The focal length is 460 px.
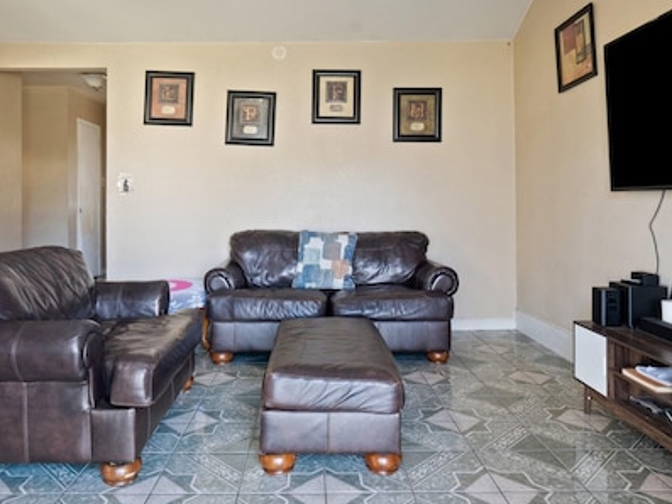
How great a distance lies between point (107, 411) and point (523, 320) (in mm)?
3553

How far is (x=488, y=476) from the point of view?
6.21 ft

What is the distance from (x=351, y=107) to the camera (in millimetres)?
4381

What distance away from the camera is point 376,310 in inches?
134

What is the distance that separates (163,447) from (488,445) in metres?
1.49

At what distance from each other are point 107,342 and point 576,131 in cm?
324

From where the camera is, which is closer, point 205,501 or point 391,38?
point 205,501

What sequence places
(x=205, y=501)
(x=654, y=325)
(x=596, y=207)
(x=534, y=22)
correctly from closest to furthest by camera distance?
1. (x=205, y=501)
2. (x=654, y=325)
3. (x=596, y=207)
4. (x=534, y=22)

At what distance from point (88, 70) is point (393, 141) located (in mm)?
3021

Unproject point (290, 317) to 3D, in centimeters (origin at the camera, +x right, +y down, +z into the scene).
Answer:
(-33, 47, 338)

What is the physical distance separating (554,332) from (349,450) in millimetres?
2408

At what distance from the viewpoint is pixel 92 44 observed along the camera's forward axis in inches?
170

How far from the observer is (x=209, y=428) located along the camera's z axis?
2.31 metres

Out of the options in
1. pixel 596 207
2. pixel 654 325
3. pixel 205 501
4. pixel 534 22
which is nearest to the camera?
pixel 205 501

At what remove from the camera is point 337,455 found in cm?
207

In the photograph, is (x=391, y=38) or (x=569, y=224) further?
(x=391, y=38)

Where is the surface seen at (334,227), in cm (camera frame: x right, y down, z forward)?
(-2, -24, 445)

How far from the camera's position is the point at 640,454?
2069 mm

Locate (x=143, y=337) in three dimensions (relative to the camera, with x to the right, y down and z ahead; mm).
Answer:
(-895, 393, 2146)

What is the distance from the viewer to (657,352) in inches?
76.4

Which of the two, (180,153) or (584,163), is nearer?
(584,163)

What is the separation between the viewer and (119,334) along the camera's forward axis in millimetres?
2249

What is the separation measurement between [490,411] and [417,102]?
9.70 feet
